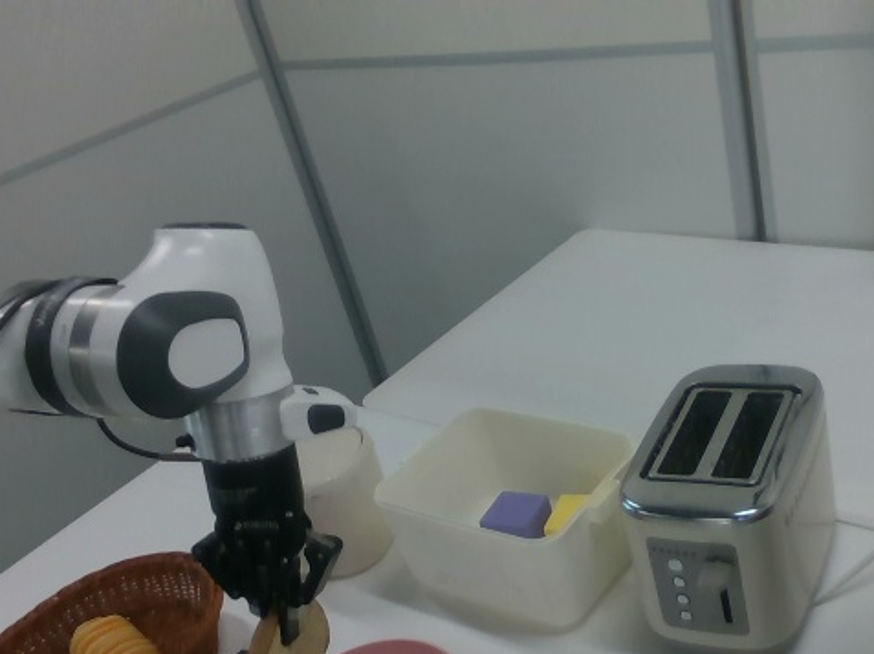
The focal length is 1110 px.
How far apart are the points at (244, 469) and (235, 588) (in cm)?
12.9
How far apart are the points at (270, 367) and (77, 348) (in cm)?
15.0
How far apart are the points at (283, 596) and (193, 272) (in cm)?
28.9
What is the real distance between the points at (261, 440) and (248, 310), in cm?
10.3
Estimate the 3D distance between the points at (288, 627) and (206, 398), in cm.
24.3
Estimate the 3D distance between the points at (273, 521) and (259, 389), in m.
0.120
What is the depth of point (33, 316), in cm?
79.3
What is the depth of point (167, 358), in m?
0.762
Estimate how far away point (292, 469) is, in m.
0.912
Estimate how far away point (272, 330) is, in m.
0.866
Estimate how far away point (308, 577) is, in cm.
92.7
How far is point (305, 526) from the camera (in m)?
0.929
